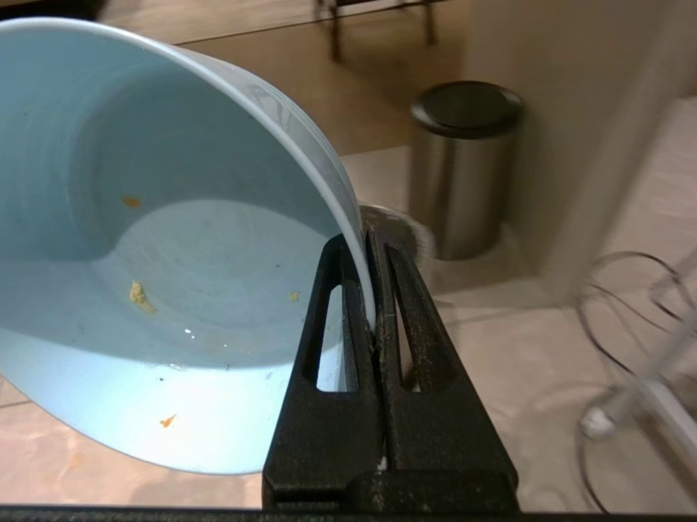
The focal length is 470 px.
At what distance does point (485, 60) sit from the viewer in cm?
103.6

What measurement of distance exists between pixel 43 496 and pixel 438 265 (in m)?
0.849

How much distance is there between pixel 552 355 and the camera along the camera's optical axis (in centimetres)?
86.7

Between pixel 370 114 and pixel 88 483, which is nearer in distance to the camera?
pixel 88 483

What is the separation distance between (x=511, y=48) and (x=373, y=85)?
762 mm

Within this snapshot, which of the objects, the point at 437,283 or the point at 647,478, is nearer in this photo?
the point at 647,478

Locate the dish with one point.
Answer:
[99, 254]

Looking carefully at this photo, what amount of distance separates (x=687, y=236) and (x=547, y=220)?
383 mm

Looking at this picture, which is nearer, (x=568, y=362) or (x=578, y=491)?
(x=578, y=491)

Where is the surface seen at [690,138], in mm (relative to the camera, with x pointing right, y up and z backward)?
(911, 328, -1283)

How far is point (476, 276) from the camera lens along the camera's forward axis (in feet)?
3.285

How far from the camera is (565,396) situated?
2.664 ft

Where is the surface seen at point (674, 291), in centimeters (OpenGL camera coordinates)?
(64.2, -5.9, -94.7)

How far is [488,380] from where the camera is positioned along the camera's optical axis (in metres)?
0.840

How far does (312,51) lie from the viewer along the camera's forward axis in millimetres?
1851

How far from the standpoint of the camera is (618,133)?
682 millimetres

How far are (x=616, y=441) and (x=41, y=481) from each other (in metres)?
0.943

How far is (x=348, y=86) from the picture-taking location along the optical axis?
162.8 centimetres
